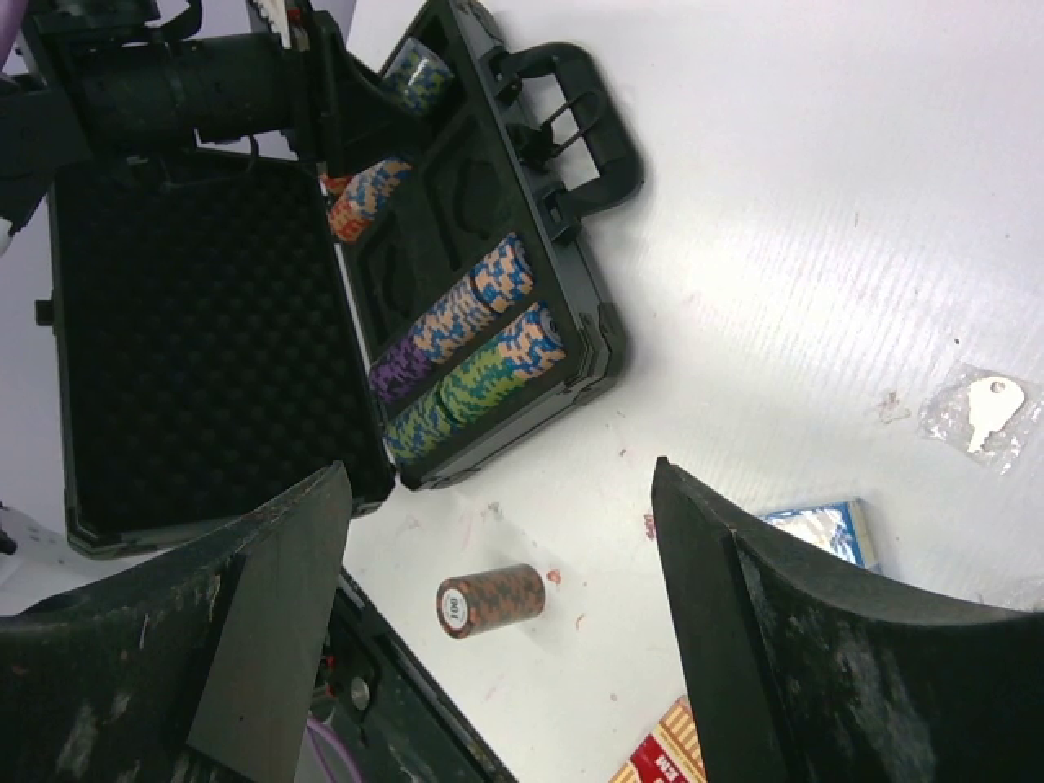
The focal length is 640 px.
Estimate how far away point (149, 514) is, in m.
0.406
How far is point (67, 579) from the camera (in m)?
0.442
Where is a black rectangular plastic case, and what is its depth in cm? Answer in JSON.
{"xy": [212, 366], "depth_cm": 48.1}
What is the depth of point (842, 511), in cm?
30.0
